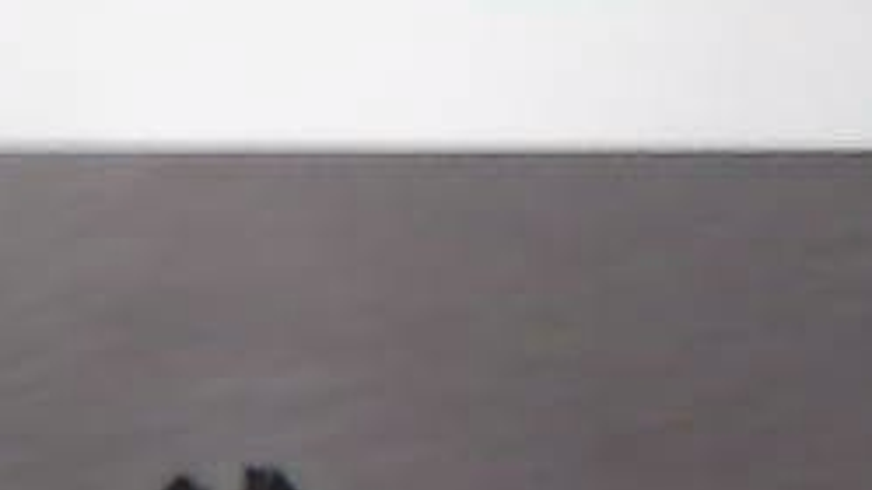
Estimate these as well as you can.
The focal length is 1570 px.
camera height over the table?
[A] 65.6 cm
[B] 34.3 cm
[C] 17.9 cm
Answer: [B]
